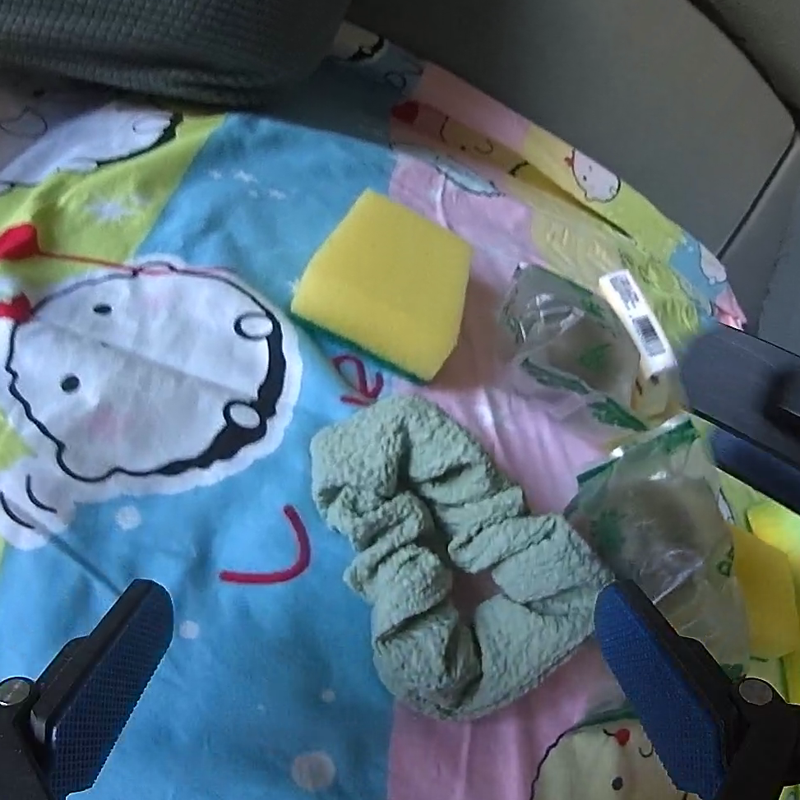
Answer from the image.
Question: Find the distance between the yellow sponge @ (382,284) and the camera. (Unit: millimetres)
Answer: It's 199 mm away.

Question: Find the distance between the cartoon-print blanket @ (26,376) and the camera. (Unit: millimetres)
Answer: It's 140 mm away.

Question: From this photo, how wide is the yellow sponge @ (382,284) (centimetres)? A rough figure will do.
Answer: About 7 cm.

